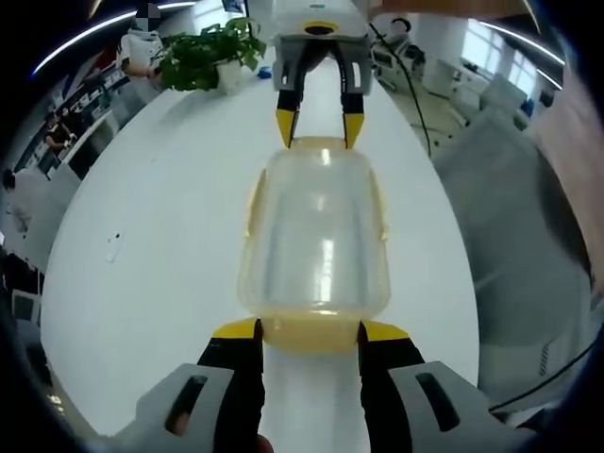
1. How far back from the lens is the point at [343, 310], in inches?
6.9 in
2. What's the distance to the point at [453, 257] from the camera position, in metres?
0.214 m
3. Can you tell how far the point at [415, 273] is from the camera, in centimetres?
20.8 cm
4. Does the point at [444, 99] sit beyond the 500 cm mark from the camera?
No
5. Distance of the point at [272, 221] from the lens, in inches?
9.0 in
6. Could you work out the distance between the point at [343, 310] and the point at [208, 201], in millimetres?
240 mm
